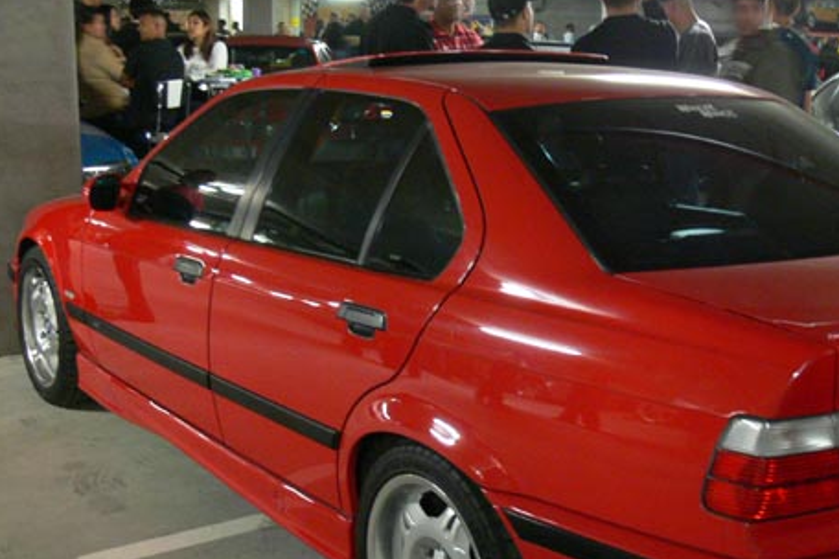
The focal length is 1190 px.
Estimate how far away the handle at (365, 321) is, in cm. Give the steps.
Edge pixels: (337, 312), (386, 327)
Actual size ≈ 11.3 cm
Size in pixels = √((386 - 337)² + (327 - 312)²) = 51 px
Depth = focal length × actual size / size in pixels = 1190 × 11.3 / 51 = 263.7 cm
